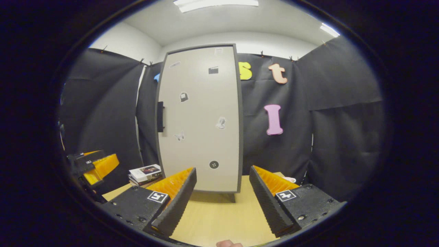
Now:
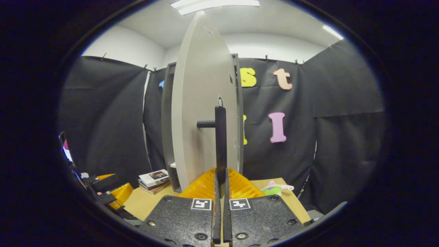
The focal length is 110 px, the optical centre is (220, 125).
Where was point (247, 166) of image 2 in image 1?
[245, 159]
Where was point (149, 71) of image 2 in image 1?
[145, 65]
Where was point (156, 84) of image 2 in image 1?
[151, 77]
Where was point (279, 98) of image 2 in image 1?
[274, 91]
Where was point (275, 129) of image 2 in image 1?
[272, 121]
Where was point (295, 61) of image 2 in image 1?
[290, 57]
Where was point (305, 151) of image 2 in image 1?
[302, 144]
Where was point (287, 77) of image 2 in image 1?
[282, 72]
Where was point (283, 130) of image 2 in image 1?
[279, 123]
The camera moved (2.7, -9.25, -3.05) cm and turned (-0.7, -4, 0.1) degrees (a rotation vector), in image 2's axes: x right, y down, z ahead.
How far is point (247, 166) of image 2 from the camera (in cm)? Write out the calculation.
In image 1: (245, 159)
Lens distortion: too large to triangulate
Estimated depth ≈ 99.4 cm
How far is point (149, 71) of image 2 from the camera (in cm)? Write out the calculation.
In image 1: (145, 65)
Lens distortion: too large to triangulate
Estimated depth ≈ 105.6 cm
